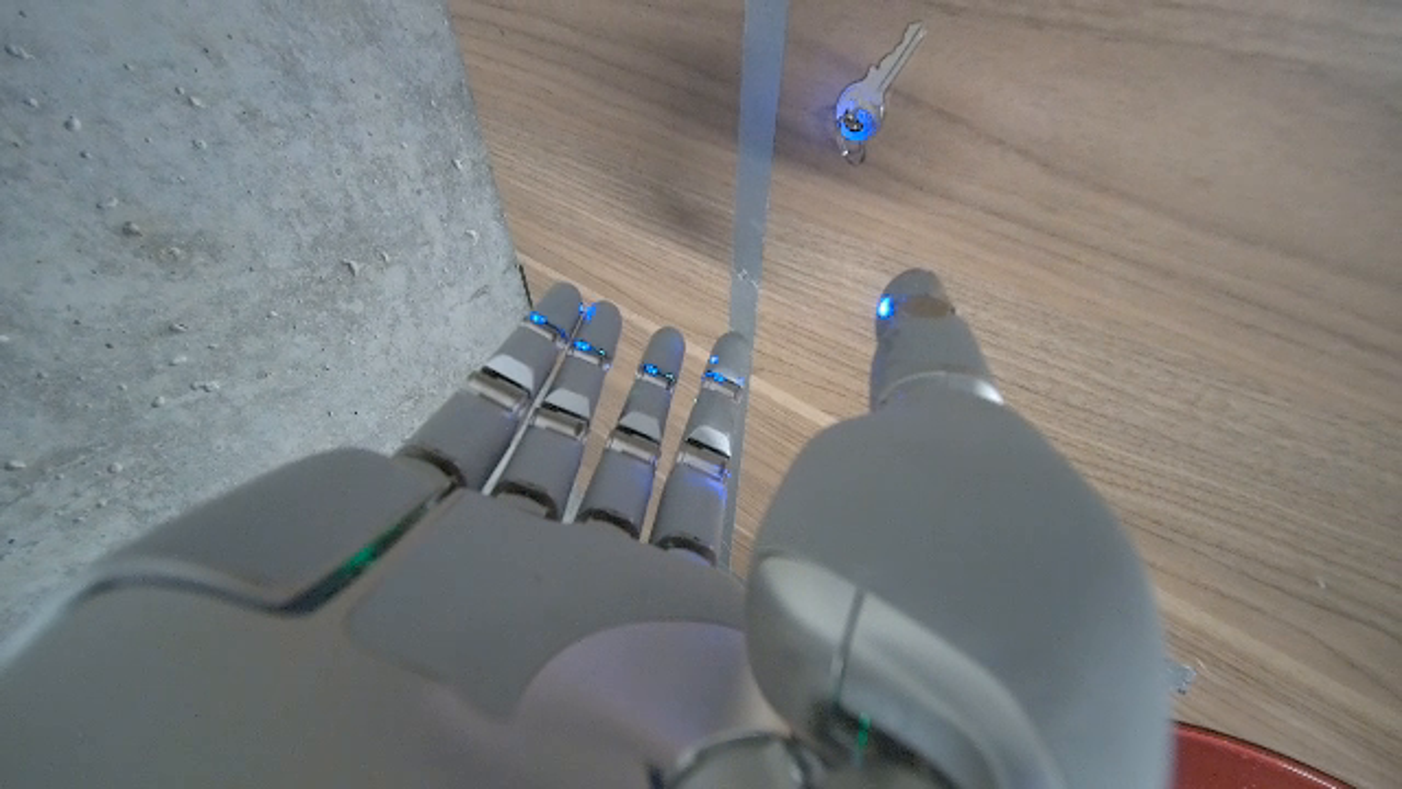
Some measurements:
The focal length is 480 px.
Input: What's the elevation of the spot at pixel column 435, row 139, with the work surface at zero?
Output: about 0.03 m
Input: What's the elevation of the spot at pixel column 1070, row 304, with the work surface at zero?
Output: about 0.00 m
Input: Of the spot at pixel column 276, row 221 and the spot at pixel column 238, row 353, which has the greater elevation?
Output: the spot at pixel column 238, row 353
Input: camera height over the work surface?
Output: about 0.21 m
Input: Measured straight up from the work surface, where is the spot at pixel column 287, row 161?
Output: about 0.12 m
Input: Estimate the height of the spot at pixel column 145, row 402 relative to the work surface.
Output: about 0.23 m
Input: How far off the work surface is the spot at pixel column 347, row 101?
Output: about 0.07 m
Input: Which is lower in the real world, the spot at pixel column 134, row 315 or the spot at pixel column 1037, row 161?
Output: the spot at pixel column 1037, row 161
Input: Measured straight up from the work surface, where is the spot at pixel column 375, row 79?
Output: about 0.06 m
